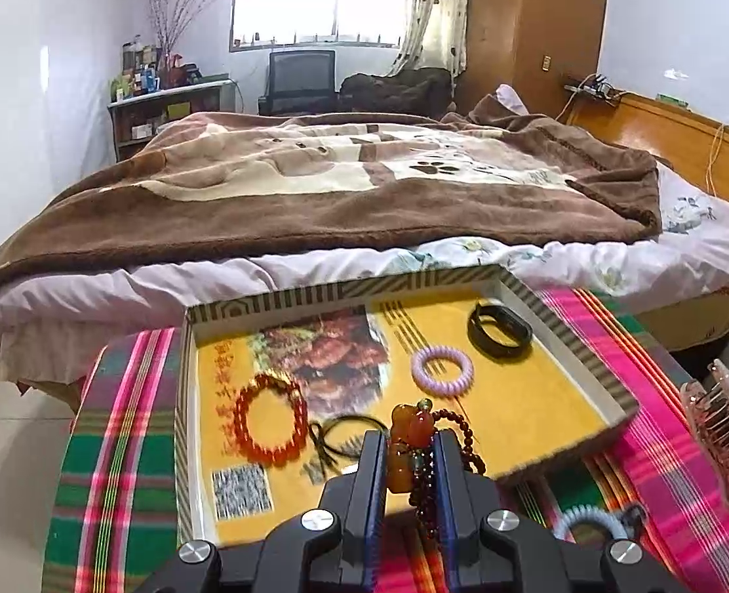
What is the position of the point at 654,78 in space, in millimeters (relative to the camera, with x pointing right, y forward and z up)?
(1327, 1349, 1107)

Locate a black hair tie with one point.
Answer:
(345,432)

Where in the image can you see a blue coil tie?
(597, 518)

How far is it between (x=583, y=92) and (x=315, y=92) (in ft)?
5.252

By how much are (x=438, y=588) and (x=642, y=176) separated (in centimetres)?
133.4

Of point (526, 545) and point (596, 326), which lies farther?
point (596, 326)

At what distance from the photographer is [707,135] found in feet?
3.452

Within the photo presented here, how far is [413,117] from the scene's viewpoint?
182.1 centimetres

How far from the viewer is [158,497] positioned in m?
0.222

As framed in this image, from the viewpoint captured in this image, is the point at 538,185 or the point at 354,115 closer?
the point at 538,185

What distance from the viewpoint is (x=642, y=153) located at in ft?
3.637

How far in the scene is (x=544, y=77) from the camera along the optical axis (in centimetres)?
177.8

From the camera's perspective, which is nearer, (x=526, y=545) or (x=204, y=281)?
(x=526, y=545)

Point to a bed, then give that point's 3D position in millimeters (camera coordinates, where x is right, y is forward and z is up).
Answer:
(351, 185), at (-33, 878, 246)

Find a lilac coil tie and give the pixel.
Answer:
(442, 368)

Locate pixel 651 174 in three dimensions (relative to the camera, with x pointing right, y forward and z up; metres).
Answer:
(0.917, 1.034, 0.433)

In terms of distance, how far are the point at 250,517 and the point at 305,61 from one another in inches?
104.37

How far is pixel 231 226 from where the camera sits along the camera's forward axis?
2.204 ft

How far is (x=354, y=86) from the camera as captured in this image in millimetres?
2195

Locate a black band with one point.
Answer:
[499, 327]

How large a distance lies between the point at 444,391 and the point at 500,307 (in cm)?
12.5

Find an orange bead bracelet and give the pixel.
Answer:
(272,416)

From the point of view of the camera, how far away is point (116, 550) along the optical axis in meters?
0.183
